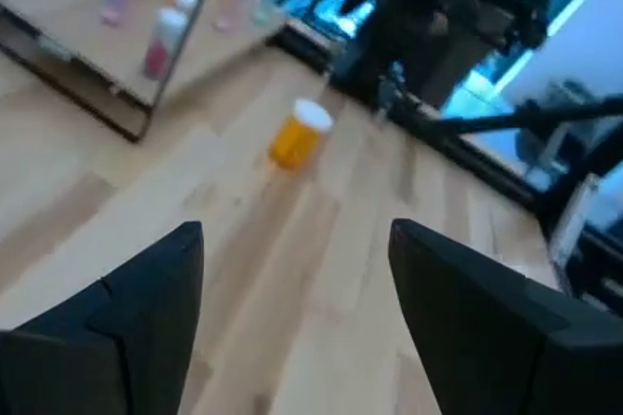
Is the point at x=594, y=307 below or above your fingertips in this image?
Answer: below
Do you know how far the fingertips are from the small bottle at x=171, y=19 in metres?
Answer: 0.33
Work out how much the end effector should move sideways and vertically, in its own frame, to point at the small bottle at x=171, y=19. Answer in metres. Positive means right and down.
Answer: [-0.08, -0.03]
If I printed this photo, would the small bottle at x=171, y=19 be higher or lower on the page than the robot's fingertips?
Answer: higher
